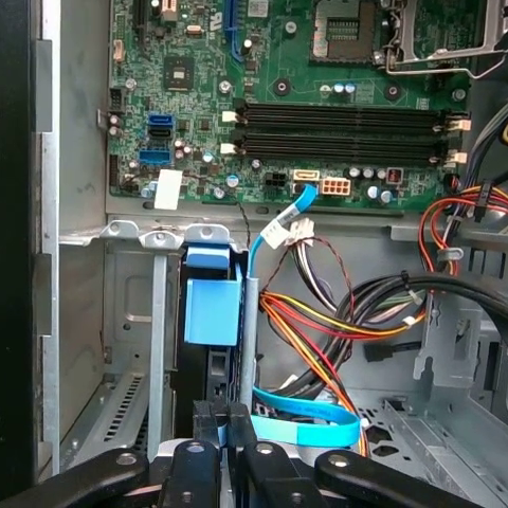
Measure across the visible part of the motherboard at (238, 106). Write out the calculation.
Actual size: about 24.4 cm
Opposite edges: (108, 106), (466, 106)
Size in pixels = 466 - 108 = 358 px
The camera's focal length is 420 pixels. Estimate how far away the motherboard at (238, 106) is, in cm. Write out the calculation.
Depth = focal length * actual size / size in pixels = 420 * 24.4 / 358 = 28.6 cm
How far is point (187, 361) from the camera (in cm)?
17.4
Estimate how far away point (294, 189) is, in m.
0.292
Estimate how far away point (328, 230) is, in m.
0.309
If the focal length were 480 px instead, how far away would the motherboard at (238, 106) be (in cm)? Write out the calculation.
Depth = focal length * actual size / size in pixels = 480 * 24.4 / 358 = 32.7 cm
